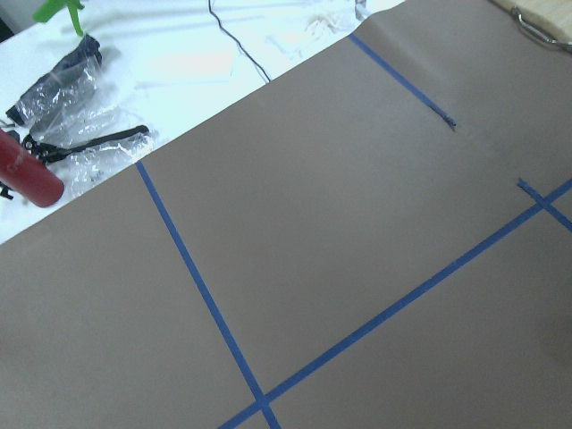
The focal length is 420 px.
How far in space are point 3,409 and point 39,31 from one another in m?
0.922

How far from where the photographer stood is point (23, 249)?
0.605 metres

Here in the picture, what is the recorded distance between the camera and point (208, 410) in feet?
1.508

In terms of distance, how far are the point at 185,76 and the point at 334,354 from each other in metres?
0.659

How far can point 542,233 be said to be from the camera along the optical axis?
484mm

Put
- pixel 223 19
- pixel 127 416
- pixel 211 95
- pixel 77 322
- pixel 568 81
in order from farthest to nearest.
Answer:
pixel 223 19
pixel 211 95
pixel 568 81
pixel 77 322
pixel 127 416

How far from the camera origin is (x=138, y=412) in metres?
0.472

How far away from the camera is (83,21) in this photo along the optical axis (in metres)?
1.027

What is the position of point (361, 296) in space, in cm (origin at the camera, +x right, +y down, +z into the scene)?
(8.8, 9.3, 48.9)

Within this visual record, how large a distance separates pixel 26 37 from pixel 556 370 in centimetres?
126.6

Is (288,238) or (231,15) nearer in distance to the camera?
(288,238)

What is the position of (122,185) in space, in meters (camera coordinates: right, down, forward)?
(-0.247, -0.048, 0.628)

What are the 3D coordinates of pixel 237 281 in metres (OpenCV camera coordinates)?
(-0.062, 0.081, 0.525)

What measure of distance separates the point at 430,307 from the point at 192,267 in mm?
297

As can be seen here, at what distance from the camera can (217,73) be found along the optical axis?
856 mm

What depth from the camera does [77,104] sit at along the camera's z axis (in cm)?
84.9

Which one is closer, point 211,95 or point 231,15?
point 211,95

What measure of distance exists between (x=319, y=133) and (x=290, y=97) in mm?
88

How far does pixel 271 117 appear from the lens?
639 mm

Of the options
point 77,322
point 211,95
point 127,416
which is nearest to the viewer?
point 127,416

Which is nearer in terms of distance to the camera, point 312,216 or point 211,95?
point 312,216

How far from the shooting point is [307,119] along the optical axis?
62.5cm

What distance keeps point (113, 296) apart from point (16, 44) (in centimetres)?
85.0
